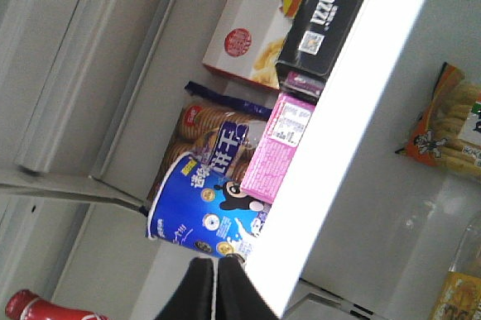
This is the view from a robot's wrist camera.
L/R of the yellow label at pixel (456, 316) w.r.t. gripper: right
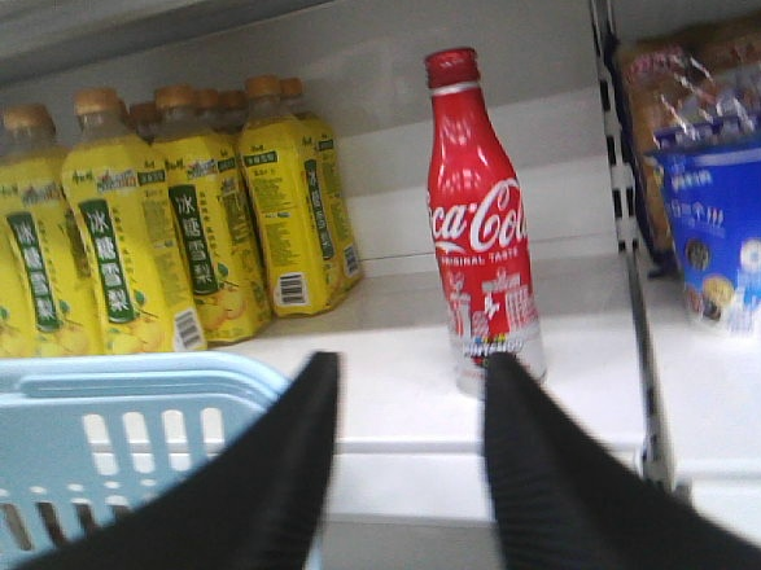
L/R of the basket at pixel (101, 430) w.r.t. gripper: left
